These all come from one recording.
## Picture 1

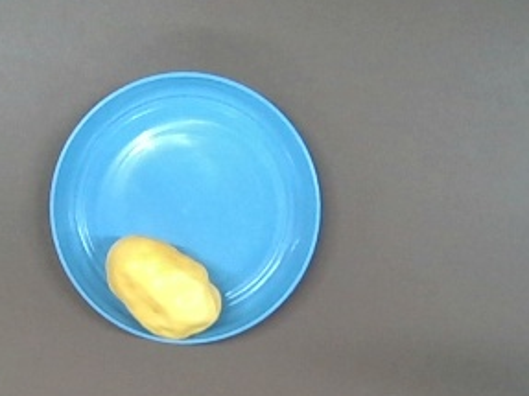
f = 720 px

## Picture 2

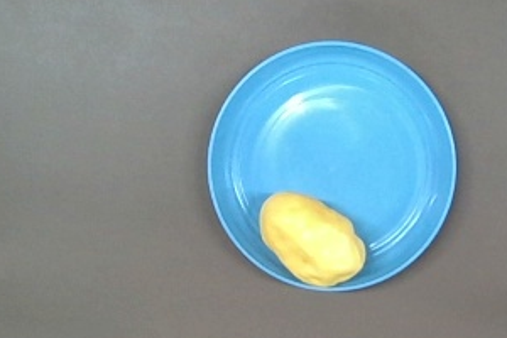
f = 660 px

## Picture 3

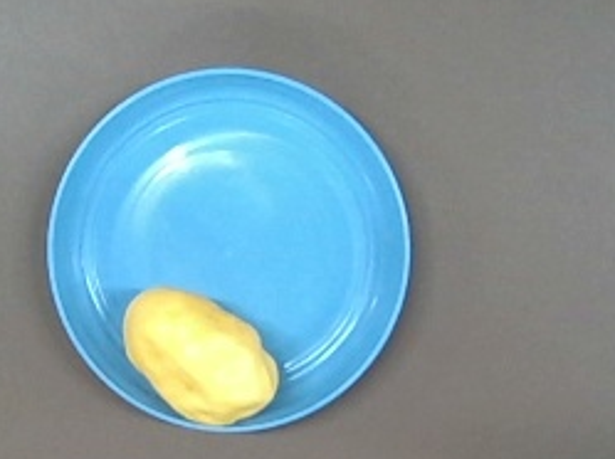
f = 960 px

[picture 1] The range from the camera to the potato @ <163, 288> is 20 inches.
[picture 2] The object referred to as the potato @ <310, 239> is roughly 4 inches long.
